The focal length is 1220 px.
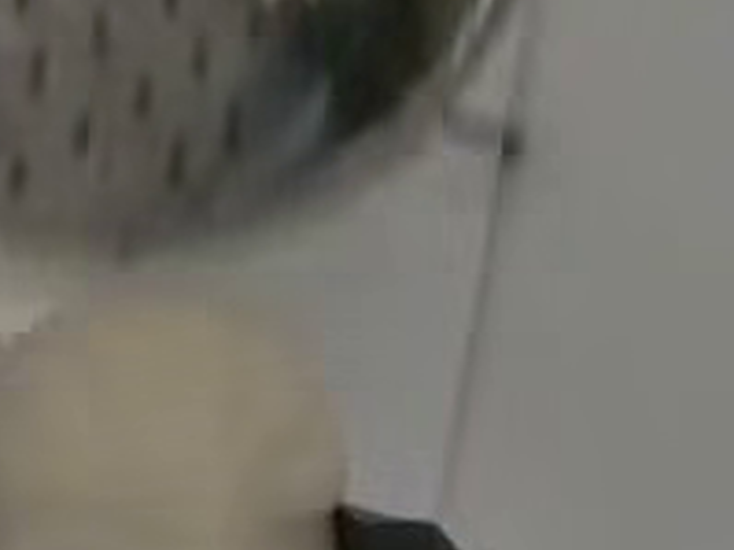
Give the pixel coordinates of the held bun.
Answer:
(145, 433)

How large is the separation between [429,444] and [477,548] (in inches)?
2.06

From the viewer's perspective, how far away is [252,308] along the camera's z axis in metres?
0.557

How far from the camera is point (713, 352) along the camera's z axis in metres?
0.533

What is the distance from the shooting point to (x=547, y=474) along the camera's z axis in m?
0.580

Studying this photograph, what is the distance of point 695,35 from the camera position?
59.3cm

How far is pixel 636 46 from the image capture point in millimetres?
618

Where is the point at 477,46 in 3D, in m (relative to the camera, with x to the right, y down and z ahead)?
(0.030, -0.066, 0.368)

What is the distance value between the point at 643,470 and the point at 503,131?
192mm

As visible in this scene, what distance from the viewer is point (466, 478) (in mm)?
614

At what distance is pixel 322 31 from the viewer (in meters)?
0.401

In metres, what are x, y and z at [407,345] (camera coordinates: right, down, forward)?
(0.016, 0.034, 0.604)

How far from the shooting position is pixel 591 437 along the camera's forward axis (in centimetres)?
56.8

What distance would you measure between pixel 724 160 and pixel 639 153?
45 millimetres
